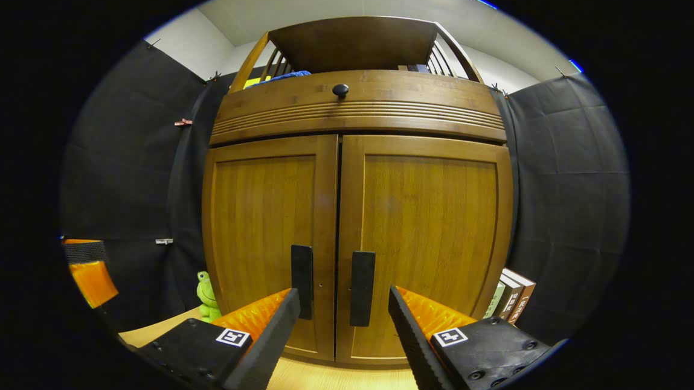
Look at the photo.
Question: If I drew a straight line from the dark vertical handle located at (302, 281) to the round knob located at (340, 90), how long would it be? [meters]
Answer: 0.337 m

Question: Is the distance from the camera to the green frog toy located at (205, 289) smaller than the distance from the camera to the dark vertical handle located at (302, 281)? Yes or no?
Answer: no

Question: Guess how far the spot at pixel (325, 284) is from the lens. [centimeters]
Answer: 28.0 cm

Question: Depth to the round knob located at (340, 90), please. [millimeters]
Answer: 273 mm

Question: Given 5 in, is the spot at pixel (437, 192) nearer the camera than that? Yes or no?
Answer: no

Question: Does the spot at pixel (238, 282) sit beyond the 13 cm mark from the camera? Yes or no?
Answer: yes

